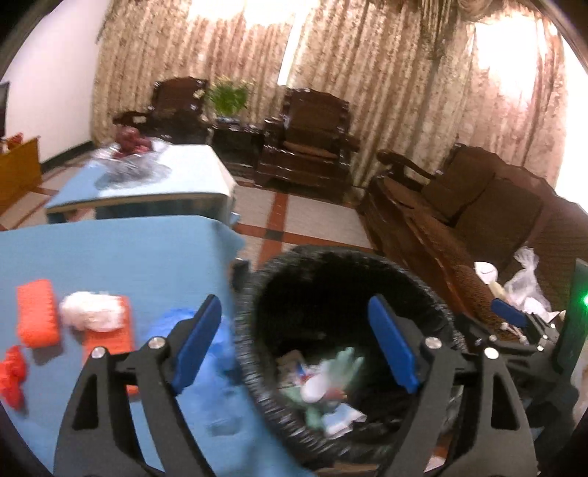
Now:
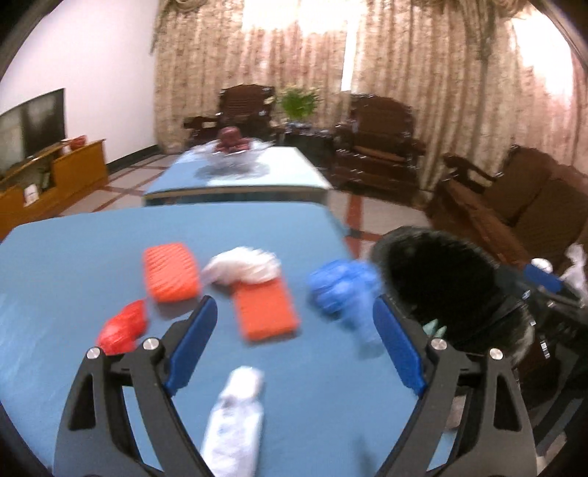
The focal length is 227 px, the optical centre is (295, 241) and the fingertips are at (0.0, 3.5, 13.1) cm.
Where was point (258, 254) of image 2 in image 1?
[102, 297]
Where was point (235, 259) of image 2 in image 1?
[78, 306]
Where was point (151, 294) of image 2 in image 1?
[22, 339]
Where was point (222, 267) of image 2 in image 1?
[67, 314]
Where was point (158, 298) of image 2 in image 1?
[27, 343]
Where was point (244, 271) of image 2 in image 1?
[86, 319]
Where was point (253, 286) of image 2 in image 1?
[101, 334]
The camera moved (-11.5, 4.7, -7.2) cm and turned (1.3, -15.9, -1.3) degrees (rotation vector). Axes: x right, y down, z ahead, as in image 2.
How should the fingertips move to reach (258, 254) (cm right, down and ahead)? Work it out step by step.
In image 1: (102, 297)
Lens distortion: too large to triangulate
Depth by eye: about 31.0 cm
Right of the camera = (x - centre x) * depth / focal length = (258 - 295) * 31.0 / 227 = -5.1 cm
Down from the camera = (y - centre y) * depth / focal length = (254 - 241) * 31.0 / 227 = 1.8 cm
Offset = (right, down, depth) - fingertips = (-5.1, 1.8, 31.0) - (0.0, 3.5, 13.1) = (-5.1, -1.7, 17.9) cm
Between the fingers? no
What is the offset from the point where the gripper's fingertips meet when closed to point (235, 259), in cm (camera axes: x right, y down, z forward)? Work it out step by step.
In image 1: (78, 306)
Lens distortion: too large to triangulate
Depth by eye: about 28.3 cm
Right of the camera: about -7.7 cm
Down from the camera: about 2.3 cm
Offset = (right, down, depth) - fingertips = (-7.7, 2.3, 28.3) - (0.0, 3.5, 13.1) = (-7.7, -1.2, 15.2) cm
Between the fingers? no
